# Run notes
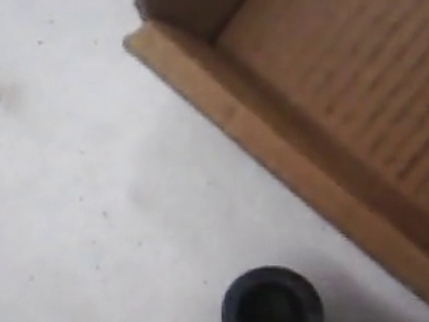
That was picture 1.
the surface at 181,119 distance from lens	0.157 m
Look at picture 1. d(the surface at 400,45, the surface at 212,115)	0.055 m
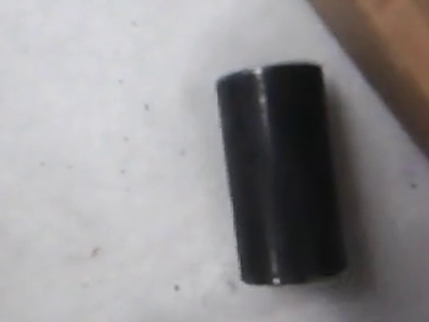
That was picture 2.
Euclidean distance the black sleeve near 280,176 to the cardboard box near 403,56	0.033 m
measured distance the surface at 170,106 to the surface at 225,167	0.015 m
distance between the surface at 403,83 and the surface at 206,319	0.058 m
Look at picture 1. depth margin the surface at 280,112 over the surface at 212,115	0.033 m
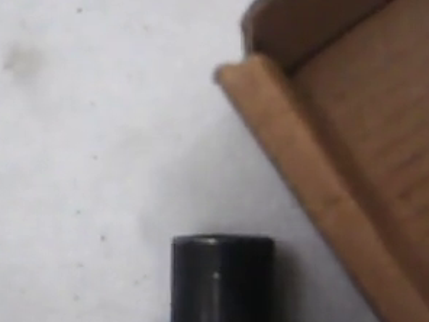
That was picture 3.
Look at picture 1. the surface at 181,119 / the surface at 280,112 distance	0.023 m
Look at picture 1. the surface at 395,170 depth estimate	0.149 m
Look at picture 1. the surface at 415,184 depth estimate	0.148 m
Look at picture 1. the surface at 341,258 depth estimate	0.150 m
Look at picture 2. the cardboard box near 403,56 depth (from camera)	0.084 m
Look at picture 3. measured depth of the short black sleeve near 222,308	0.110 m
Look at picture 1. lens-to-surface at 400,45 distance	0.151 m
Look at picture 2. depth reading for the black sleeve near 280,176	0.110 m
